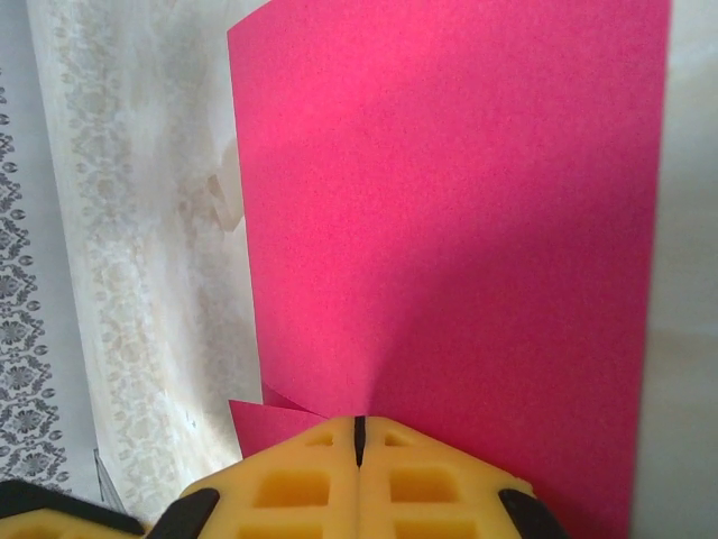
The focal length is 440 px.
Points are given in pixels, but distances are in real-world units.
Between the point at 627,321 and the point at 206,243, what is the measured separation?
0.467 feet

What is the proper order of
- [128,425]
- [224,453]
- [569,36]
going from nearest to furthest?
[569,36] < [224,453] < [128,425]

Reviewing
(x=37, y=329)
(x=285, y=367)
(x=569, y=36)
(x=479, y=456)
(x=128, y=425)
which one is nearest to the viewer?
(x=569, y=36)

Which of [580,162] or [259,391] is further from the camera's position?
[259,391]

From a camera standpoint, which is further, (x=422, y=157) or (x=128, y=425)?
(x=128, y=425)

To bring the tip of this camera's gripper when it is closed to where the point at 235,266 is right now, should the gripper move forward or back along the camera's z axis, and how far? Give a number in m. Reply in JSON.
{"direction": "forward", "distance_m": 0.053}

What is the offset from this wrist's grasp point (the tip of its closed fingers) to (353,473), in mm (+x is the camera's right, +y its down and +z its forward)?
(-1, -5, -26)

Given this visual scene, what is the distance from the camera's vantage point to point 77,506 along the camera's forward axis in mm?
115

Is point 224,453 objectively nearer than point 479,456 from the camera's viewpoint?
No

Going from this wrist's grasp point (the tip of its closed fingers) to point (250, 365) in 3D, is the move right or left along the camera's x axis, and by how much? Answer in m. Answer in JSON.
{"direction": "left", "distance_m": 0.037}

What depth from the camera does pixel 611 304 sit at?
56mm

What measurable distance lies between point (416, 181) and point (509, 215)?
0.064 ft

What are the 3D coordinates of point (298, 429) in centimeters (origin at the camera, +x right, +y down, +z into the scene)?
(-1.7, 4.4, 12.5)

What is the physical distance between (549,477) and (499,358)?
0.062ft

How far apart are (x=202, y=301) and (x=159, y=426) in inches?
5.36

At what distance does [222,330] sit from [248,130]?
0.248 ft

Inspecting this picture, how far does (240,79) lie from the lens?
12.4 centimetres

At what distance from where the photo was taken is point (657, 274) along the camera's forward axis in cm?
5.1

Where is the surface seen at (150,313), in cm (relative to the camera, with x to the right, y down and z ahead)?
(-11.7, 2.2, 24.7)

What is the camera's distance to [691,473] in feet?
0.169

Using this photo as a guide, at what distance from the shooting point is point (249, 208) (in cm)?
13.0

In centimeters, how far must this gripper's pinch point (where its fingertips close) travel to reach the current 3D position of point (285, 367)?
4.1

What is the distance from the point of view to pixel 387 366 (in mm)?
92

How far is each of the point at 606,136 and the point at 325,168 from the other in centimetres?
5.9

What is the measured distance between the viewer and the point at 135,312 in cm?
27.8

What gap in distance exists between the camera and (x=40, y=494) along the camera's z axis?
114 mm

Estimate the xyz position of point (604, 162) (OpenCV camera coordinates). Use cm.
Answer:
(3.0, -1.4, 5.4)
